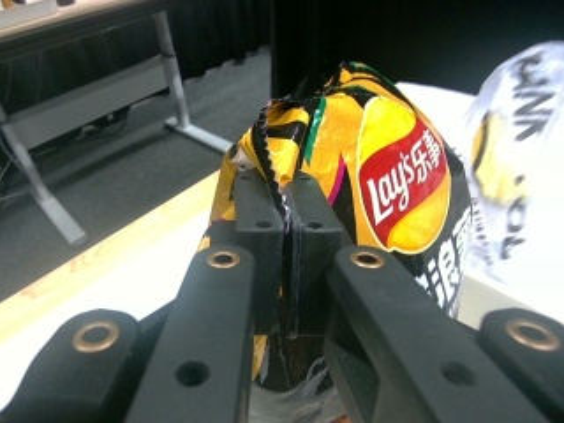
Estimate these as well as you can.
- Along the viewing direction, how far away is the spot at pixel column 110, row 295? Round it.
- Around 0.36 metres
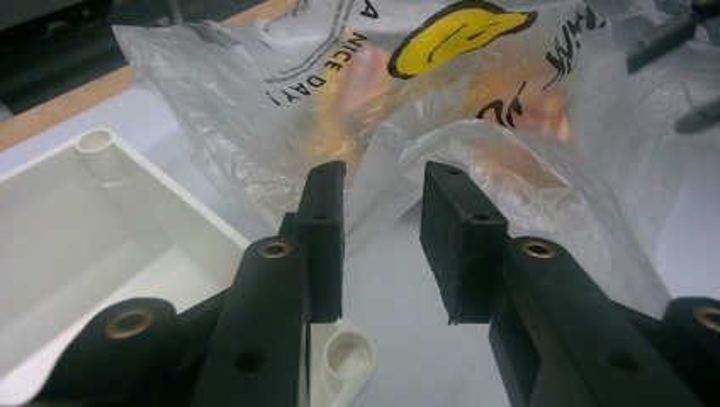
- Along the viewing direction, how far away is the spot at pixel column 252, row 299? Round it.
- Around 0.06 metres
